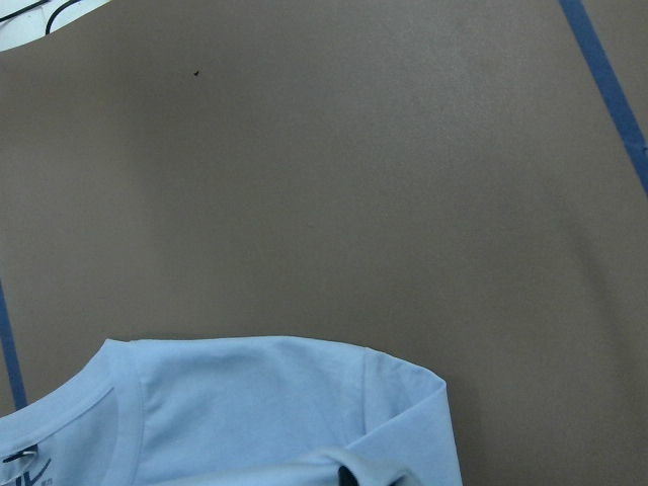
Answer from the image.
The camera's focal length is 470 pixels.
A string stretched from pixel 278,450 to pixel 624,31 would measure 29.0 centimetres.
Pixel 471,235 and pixel 212,90 sit about 18.2 centimetres from each other.
From where the picture was taken, pixel 278,450 is about 26.0 centimetres away.
